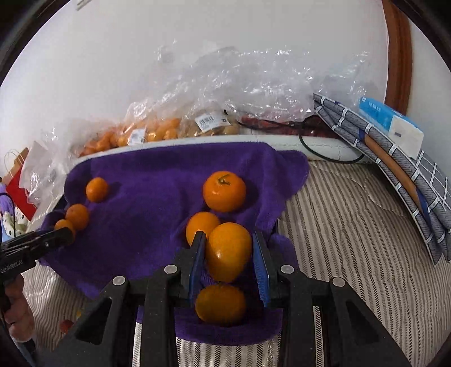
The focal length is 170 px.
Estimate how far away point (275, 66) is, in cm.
25.3
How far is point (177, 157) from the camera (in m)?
0.23
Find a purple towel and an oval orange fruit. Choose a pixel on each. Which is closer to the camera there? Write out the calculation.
Purple towel: at (134, 235), depth ≈ 16.9 cm
Oval orange fruit: at (205, 222), depth ≈ 14.0 cm
Comparison: 14.0 < 16.9
Answer: oval orange fruit
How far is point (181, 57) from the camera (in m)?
0.28
